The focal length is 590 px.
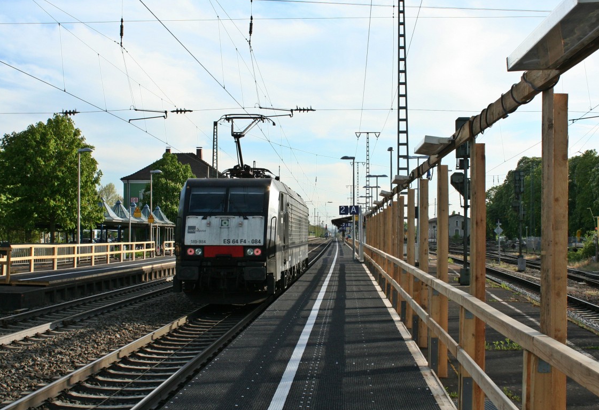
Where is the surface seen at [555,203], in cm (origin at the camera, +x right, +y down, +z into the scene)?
(140, -1, 318)

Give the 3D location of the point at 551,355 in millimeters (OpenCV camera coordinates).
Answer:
(1220, 731, 2831)

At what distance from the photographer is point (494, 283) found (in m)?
21.1

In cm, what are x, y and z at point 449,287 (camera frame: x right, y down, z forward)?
(133, 73, 522)

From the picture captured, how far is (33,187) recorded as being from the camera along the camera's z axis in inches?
1397

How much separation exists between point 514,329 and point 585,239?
4143 cm

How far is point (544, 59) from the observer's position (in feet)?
10.3

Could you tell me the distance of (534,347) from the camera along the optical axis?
3073mm

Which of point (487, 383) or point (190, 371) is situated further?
point (190, 371)

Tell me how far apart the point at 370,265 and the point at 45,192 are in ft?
72.3

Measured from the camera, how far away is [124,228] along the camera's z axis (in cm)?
4732

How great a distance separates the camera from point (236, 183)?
1331cm

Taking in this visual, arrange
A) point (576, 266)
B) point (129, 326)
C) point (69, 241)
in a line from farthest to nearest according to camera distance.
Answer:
1. point (69, 241)
2. point (576, 266)
3. point (129, 326)

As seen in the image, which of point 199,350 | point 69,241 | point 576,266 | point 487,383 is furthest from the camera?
point 69,241

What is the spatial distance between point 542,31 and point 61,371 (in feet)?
22.2

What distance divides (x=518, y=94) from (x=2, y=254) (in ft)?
57.7

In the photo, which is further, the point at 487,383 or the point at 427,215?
the point at 427,215

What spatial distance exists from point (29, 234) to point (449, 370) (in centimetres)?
3885

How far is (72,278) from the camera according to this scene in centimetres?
1657

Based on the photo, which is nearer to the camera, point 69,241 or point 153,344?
point 153,344

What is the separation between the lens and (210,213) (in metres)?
12.9

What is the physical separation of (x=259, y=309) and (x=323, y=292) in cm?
162

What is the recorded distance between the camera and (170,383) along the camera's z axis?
665 cm
